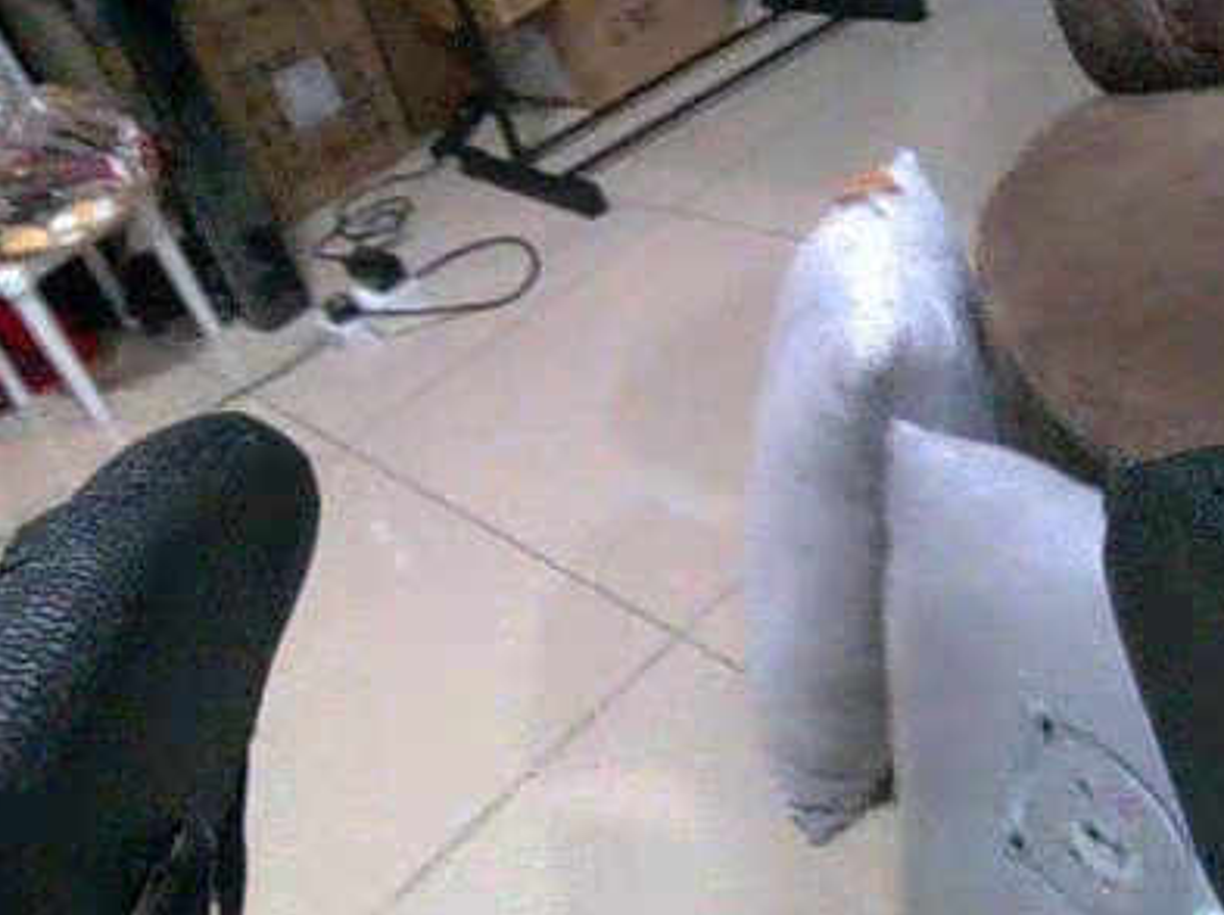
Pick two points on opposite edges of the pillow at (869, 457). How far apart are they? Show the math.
Physical span ≈ 47.5 cm
Edge pixels: (811, 837), (915, 164)
Span in pixels = √((915 − 811)² + (837 − 164)²) = 681 px
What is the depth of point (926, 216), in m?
0.813
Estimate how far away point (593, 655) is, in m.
1.107
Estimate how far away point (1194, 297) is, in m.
0.605
